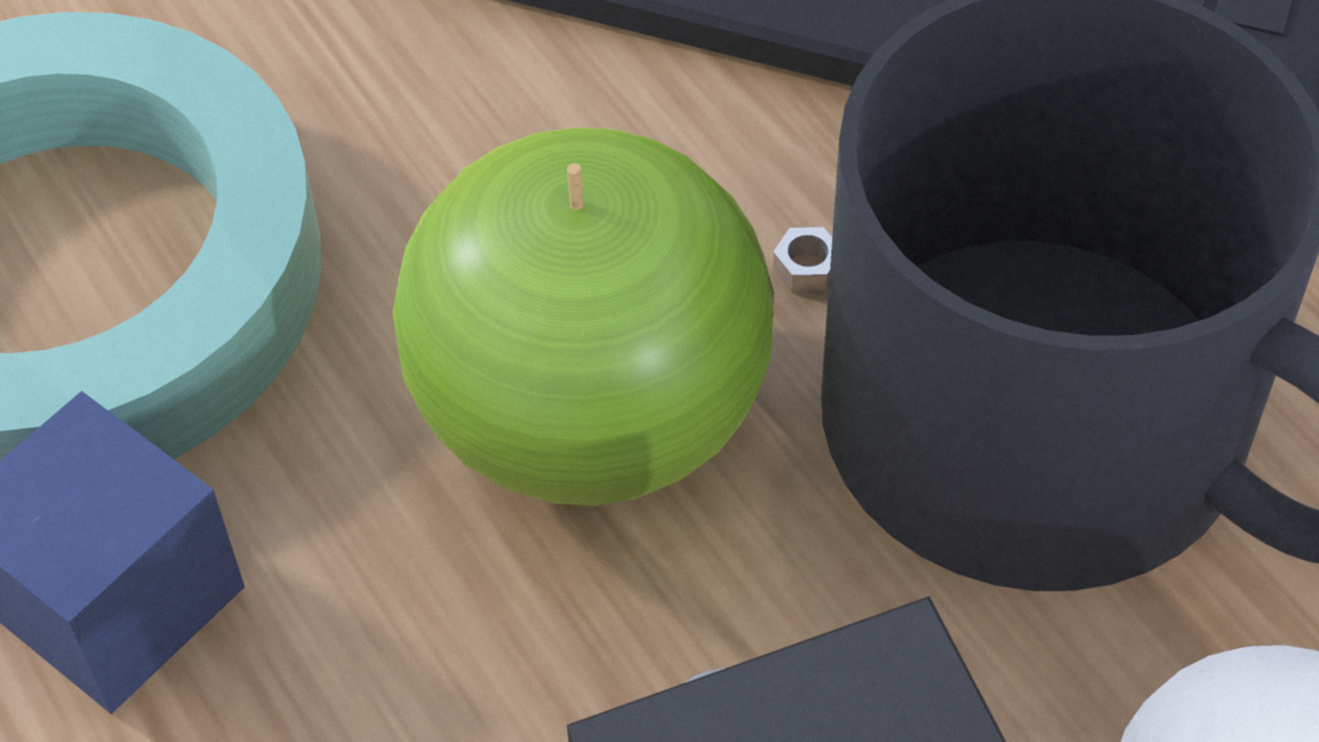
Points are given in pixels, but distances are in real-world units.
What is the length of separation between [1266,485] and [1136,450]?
0.04 m

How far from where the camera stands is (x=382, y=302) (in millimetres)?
497

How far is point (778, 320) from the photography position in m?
0.49

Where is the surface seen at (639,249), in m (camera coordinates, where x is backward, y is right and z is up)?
(-0.419, -0.004, 0.022)

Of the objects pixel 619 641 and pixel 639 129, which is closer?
pixel 619 641

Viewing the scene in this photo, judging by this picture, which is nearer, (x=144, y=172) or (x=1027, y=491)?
(x=1027, y=491)

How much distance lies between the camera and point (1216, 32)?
430mm

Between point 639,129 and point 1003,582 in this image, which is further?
point 639,129

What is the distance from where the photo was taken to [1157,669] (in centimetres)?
44.2

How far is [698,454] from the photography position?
43.7cm

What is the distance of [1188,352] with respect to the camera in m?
0.39

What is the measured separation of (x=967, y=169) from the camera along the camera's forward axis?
0.47 m

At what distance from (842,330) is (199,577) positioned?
132 mm

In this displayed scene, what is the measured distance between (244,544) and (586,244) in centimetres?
10.1

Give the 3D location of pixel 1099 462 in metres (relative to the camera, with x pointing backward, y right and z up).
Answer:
(-0.415, 0.079, -0.017)

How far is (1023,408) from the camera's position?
40.4 cm

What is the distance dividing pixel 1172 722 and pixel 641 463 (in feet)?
0.35
